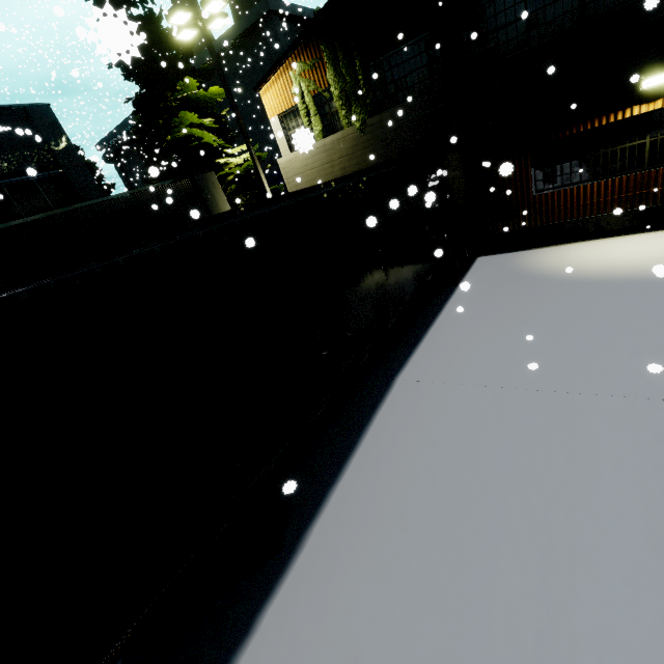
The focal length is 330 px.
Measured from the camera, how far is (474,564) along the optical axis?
347 cm

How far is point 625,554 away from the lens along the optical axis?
3146 mm

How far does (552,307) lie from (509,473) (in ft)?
15.9

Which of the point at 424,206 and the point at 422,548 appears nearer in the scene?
the point at 422,548

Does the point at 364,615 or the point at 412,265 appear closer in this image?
the point at 364,615

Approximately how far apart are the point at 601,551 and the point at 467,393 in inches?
105

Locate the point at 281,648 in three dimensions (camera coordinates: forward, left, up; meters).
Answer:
(3.39, 0.51, -3.24)

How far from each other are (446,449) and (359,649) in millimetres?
2521

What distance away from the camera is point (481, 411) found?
17.1 ft

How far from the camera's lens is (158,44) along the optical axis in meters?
13.1

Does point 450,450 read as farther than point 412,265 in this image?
No

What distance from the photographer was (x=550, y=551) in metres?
3.36

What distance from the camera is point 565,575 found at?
3.16 meters

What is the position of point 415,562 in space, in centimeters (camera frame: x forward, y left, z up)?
(367, -92, -255)

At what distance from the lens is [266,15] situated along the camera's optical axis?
83.0ft

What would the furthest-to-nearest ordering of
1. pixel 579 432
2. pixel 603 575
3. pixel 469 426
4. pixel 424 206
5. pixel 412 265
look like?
pixel 424 206 > pixel 412 265 > pixel 469 426 > pixel 579 432 > pixel 603 575

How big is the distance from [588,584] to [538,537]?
498mm

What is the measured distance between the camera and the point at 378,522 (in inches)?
165

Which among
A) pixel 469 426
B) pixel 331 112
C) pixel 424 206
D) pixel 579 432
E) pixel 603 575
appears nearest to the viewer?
pixel 603 575

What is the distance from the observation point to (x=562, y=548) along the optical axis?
3344mm

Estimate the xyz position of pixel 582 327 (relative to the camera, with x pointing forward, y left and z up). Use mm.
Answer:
(6430, -4852, 90)

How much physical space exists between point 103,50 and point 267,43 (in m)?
34.7

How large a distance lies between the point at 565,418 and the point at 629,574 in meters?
1.95
